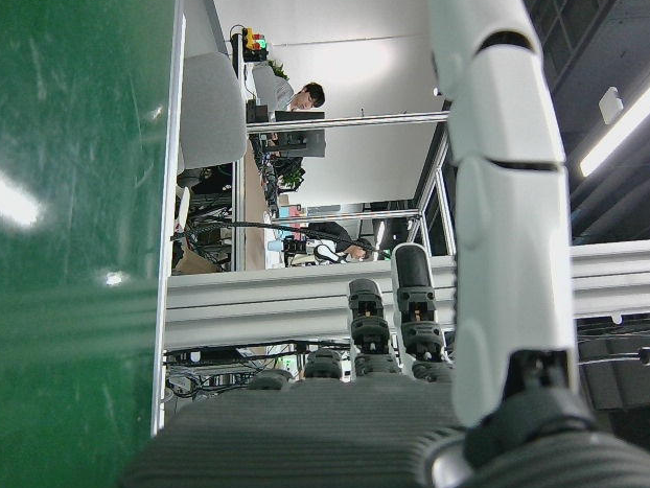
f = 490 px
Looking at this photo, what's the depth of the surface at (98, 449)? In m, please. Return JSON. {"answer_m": 0.215}
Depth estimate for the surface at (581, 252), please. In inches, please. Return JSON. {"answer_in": 17.1}
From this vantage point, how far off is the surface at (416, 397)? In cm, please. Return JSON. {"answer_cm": 9.4}
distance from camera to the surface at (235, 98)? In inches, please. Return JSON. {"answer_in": 67.1}
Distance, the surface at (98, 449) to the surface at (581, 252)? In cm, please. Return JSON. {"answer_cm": 40.7}
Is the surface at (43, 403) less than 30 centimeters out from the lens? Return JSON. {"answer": true}
